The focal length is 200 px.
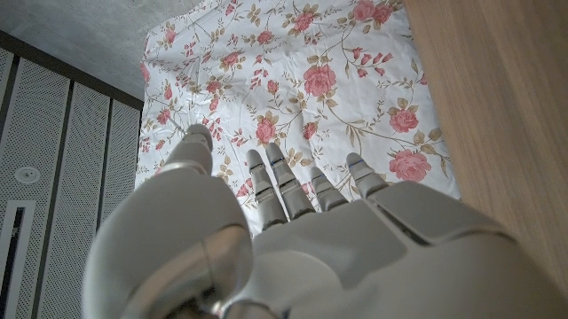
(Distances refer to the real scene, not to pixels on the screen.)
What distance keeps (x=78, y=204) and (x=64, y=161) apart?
212 millimetres

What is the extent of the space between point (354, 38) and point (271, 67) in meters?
0.224

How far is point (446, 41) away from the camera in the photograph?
0.303 metres

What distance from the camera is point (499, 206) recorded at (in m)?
0.256

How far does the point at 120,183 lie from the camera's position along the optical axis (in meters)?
1.237

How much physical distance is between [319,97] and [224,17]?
0.473 m

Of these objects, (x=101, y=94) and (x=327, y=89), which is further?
(x=101, y=94)

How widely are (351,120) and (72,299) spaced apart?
56.63 inches

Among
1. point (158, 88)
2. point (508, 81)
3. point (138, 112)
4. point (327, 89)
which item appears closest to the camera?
point (508, 81)

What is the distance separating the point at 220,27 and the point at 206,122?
335 mm

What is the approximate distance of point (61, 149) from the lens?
101.0 centimetres

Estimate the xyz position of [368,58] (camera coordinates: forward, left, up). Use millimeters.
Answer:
(459, -207, 225)

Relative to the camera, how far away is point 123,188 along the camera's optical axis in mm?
1250

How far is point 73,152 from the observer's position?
105.1 cm

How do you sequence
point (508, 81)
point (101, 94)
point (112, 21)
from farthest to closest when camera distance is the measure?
point (101, 94) → point (112, 21) → point (508, 81)

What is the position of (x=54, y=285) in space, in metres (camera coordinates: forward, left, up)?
(0.906, 1.030, -0.513)

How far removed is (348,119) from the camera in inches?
17.66

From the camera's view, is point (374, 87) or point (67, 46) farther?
point (67, 46)

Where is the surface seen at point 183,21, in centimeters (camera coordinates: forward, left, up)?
(77.5, 37.7, 51.4)

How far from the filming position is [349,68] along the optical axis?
473mm

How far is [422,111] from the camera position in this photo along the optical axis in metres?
0.391

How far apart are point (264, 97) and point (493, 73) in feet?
1.437

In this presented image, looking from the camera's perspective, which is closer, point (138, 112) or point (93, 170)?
point (93, 170)
